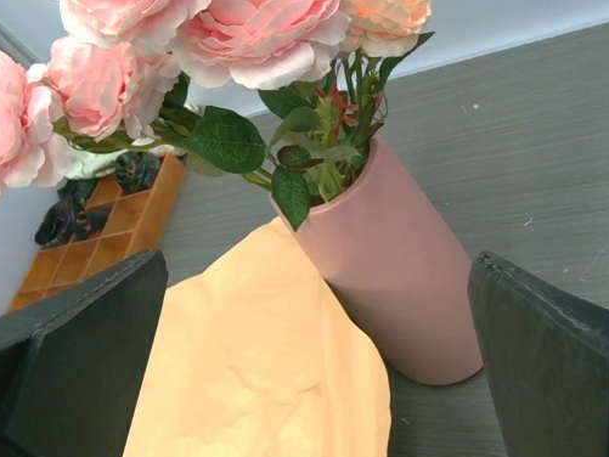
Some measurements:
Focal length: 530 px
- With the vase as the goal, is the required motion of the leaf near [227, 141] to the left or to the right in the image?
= right
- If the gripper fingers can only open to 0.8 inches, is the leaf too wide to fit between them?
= yes
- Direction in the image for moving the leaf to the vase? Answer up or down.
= down
